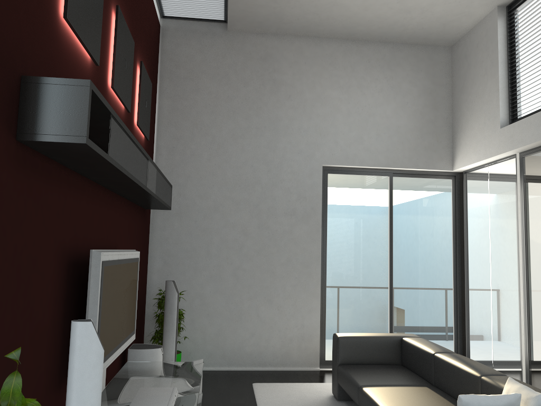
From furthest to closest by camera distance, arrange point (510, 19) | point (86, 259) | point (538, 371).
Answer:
1. point (510, 19)
2. point (538, 371)
3. point (86, 259)

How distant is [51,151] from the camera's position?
7.65ft

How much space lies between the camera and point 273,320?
239 inches

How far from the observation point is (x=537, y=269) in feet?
16.2

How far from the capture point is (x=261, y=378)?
5.60m

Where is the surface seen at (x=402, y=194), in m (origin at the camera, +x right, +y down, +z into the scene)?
(1.85, -0.12, 6.57)

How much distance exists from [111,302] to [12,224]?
125cm

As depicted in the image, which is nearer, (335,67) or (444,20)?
(444,20)

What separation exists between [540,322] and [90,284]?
4.45 metres

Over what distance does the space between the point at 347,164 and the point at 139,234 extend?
9.48 feet

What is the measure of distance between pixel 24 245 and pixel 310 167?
4500 mm

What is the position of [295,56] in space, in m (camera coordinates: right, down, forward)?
(0.34, -2.02, 6.47)

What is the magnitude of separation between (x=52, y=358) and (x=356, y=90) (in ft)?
17.0

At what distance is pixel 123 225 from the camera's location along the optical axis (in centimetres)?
443

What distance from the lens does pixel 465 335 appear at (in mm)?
6326

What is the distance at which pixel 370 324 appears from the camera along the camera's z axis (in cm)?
631

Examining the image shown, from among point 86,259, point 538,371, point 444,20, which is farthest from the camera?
point 444,20

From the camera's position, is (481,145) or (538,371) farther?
(481,145)

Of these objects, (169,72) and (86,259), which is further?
(169,72)

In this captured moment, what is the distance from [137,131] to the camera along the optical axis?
4943mm

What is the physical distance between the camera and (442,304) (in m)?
6.47

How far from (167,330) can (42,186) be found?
3018 mm

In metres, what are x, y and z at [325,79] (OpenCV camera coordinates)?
(0.76, -1.71, 6.48)
